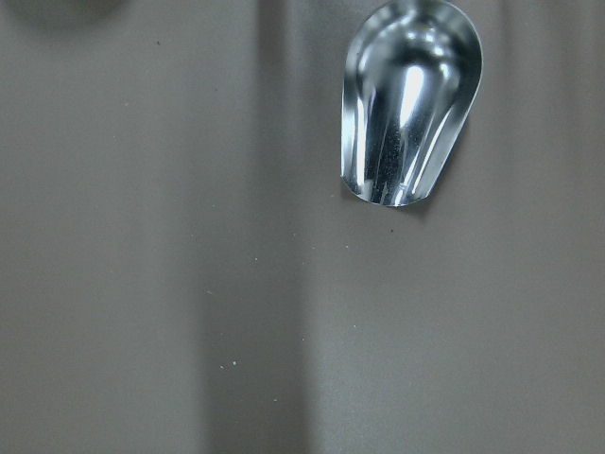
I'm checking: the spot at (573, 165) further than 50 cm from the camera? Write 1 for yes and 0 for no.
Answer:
0
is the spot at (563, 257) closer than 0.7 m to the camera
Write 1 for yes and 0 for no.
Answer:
1
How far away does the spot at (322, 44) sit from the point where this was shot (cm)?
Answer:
Its depth is about 36.0 cm.
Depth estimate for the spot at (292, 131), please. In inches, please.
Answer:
Looks like 14.2 in.
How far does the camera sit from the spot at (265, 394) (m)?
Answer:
Somewhere near 0.355 m.
